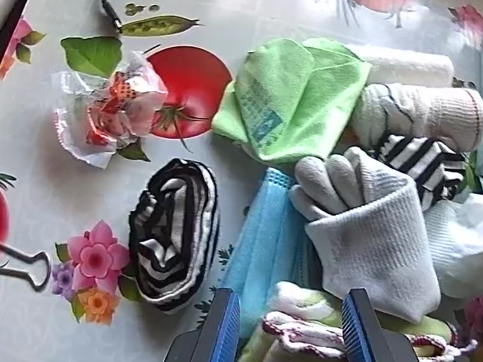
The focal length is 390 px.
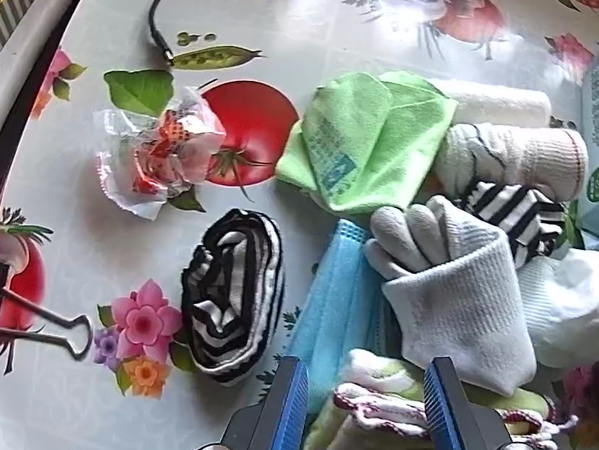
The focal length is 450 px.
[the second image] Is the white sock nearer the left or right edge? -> right
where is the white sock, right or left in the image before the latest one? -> right
